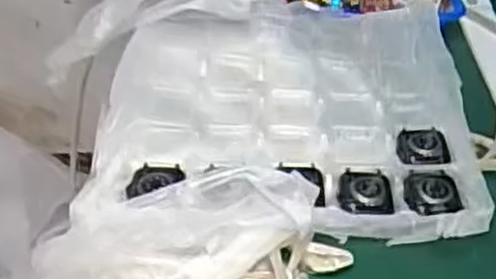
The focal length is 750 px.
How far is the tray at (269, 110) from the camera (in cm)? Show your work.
Endpoints: (92, 180), (486, 180)
Physical size ~ 32.1 cm
Size in pixels = 486 - 92 = 394 px
Depth = focal length * physical size / size in pixels = 750 * 32.1 / 394 = 61.1 cm
